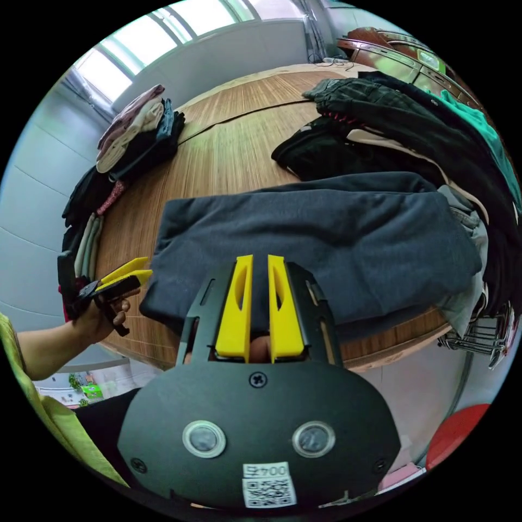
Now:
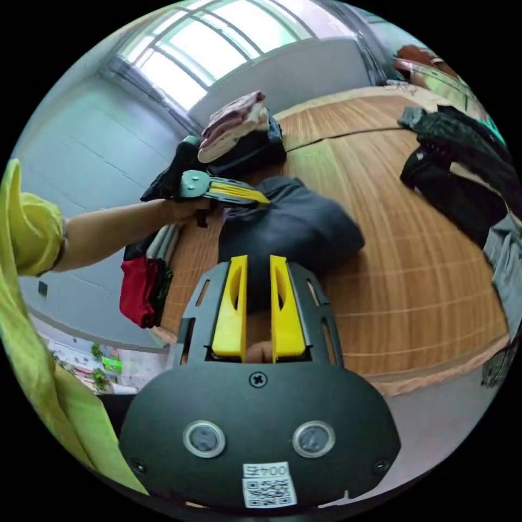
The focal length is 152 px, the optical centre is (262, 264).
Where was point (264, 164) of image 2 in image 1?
[157, 162]
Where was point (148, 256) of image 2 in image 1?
[74, 275]
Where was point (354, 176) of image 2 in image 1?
[225, 165]
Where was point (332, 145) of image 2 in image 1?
[219, 131]
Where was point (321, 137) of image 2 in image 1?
[213, 123]
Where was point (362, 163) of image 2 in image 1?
[239, 147]
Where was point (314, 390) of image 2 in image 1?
on the gripper
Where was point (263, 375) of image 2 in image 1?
on the gripper
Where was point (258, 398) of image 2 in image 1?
on the gripper
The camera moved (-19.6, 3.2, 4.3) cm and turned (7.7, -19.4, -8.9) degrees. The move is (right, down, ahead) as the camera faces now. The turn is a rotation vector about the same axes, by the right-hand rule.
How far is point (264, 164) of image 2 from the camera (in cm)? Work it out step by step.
Same point in image 1: (157, 162)
Lens distortion: too large to triangulate
Depth: about 57.8 cm
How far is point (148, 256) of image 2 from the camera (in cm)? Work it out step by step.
Same point in image 1: (74, 275)
Lens distortion: too large to triangulate
Depth: about 62.1 cm
